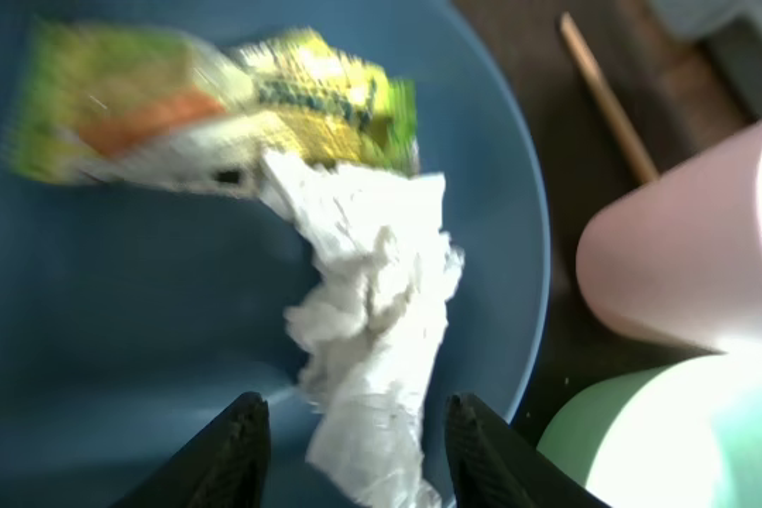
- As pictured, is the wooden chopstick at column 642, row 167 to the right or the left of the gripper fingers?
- Right
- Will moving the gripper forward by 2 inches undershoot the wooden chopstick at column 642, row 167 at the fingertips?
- Yes
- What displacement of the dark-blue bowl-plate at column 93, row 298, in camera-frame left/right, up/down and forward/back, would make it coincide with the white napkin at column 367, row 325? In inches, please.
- Right by 3.5 inches, then down by 0.3 inches, then back by 0.6 inches
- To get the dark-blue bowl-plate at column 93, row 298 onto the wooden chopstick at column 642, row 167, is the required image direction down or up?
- Up
